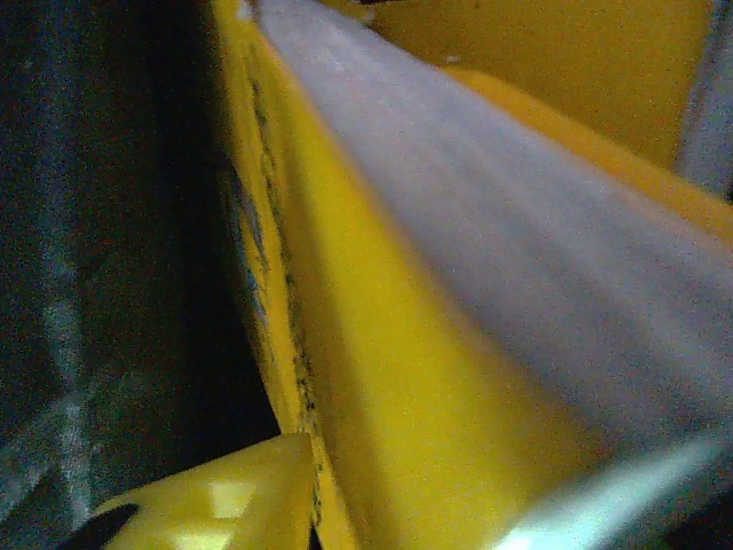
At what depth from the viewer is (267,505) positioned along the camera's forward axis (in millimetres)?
66

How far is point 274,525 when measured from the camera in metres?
0.066

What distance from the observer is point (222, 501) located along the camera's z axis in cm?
7.0

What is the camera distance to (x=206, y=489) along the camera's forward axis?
71 mm

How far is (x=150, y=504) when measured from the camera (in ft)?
0.211
